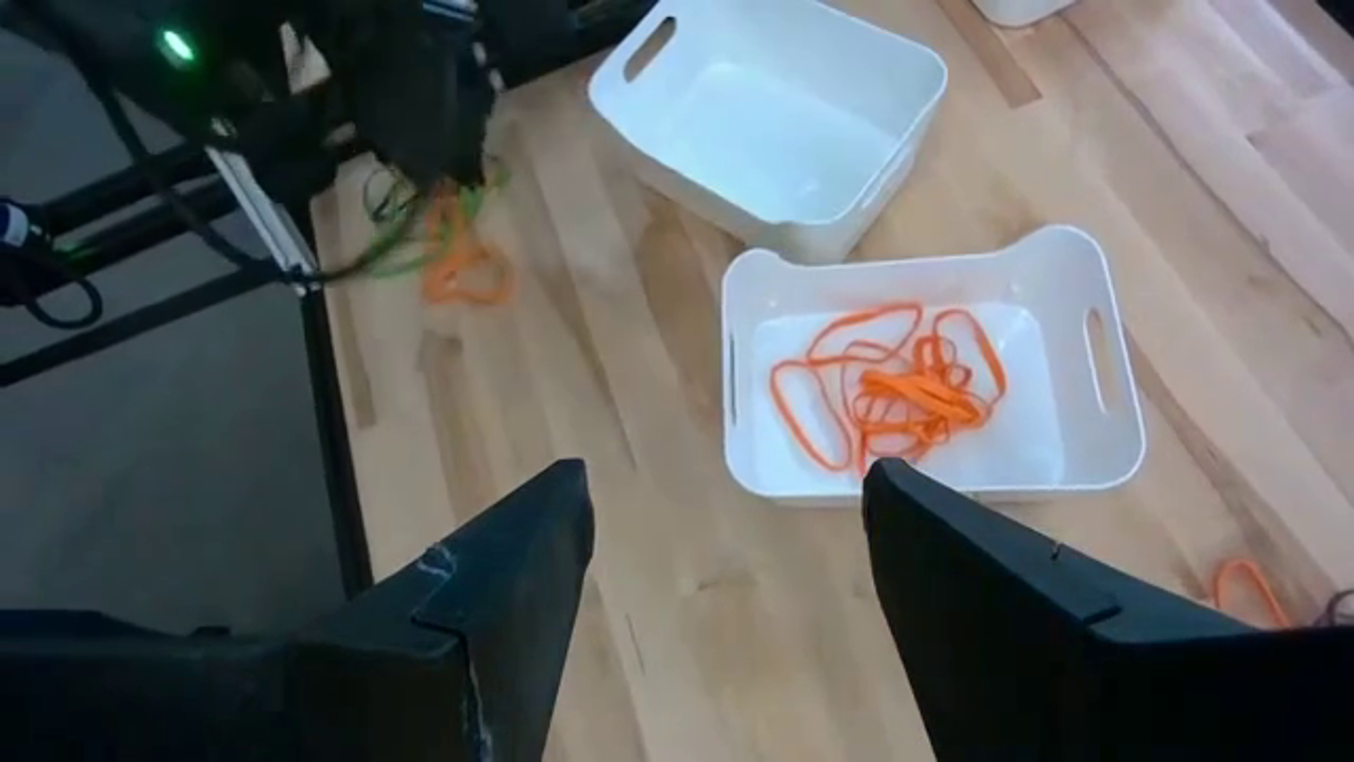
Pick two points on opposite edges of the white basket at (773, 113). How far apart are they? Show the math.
Actual size: about 21.7 cm
Opposite edges: (616, 50), (905, 174)
Apparent size = sqrt((905 - 616)^2 + (174 - 50)^2) = 314 px
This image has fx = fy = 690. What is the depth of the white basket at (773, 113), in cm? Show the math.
Distance from the camera = focal length * actual size / apparent size = 690 * 21.7 / 314 = 47.7 cm
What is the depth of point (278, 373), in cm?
148.3
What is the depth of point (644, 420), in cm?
44.7
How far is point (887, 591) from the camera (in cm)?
9.7
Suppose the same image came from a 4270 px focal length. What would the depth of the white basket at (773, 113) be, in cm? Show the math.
Distance from the camera = focal length * actual size / apparent size = 4270 * 21.7 / 314 = 295.1 cm
